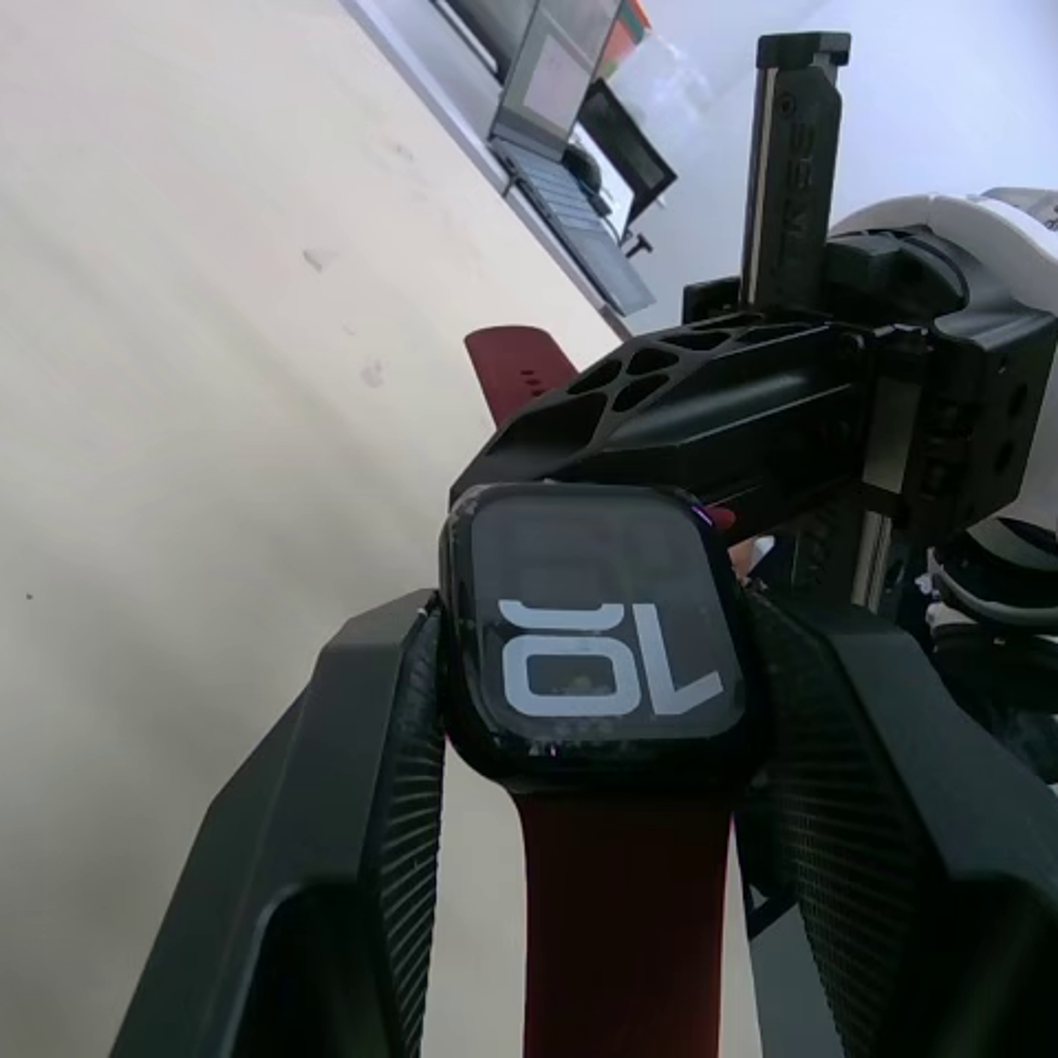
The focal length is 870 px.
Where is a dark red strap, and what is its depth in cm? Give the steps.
Location: (627, 915)
Edge pixels: (527, 926), (721, 926)
Size in the image = 721 - 527 = 194 px
Real size: about 1.9 cm
Distance from the camera = focal length * real size / size in the image = 870 * 1.9 / 194 = 8.5 cm
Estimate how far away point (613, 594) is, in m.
0.09
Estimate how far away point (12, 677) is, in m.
0.14
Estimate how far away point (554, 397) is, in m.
0.12
